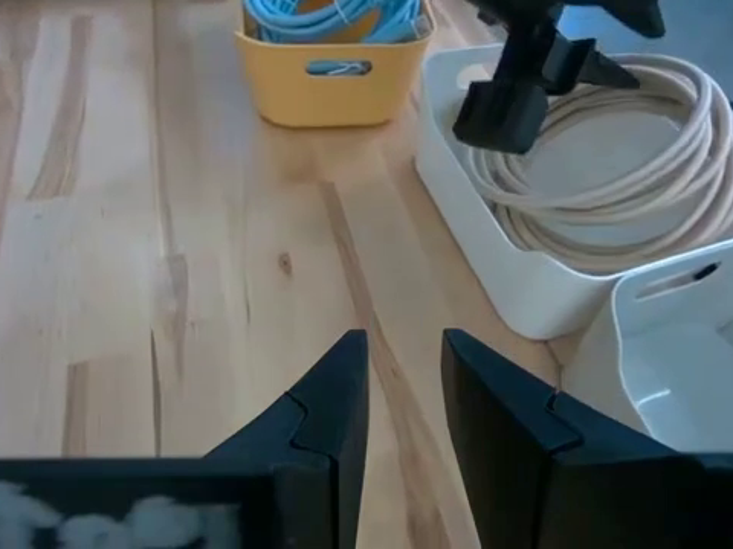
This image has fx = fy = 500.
### Guess how far the spot at (x=167, y=383) is from the lens.
26.9 centimetres.

### Give the 3D distance separating the spot at (x=472, y=452) and the white bin at (x=495, y=290).
22.2 centimetres.

### Please report the distance between the lens and the white bin at (x=495, y=290).
30.6 centimetres.

